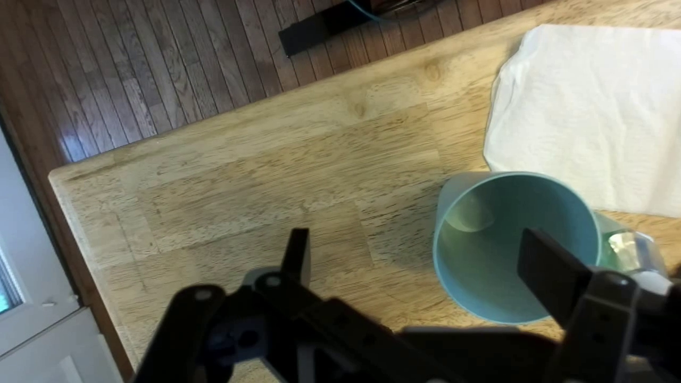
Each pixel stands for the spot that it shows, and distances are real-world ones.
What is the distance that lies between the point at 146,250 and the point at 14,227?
4.678 ft

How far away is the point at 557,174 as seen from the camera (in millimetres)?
326

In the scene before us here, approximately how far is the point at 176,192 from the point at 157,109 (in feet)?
3.655

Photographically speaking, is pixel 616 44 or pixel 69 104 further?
pixel 69 104

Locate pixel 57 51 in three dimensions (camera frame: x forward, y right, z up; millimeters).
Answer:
(1339, -980, 489)

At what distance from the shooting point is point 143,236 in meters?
0.388

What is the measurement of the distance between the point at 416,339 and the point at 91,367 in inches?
73.81

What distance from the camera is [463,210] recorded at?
1.104ft

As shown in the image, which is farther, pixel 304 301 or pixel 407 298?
pixel 407 298

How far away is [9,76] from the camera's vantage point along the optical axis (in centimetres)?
138.4

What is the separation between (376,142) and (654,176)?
225 millimetres

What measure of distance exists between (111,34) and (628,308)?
5.150 feet

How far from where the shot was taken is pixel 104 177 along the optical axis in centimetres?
38.1

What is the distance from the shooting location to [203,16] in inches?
48.99

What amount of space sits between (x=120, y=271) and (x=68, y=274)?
4.844 feet

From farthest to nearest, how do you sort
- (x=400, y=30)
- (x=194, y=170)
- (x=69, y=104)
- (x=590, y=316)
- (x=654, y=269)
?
(x=69, y=104) > (x=400, y=30) > (x=194, y=170) > (x=654, y=269) > (x=590, y=316)

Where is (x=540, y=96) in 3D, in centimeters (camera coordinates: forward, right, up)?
(31.5, 15.9, 7.9)

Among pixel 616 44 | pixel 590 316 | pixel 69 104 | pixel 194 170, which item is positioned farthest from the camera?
pixel 69 104

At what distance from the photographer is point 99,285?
1.344 feet

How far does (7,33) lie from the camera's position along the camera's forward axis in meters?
1.347

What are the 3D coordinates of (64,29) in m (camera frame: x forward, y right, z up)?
(1.317, -0.938, 0.556)

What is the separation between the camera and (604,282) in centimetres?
11.3

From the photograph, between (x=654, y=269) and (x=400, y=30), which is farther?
(x=400, y=30)
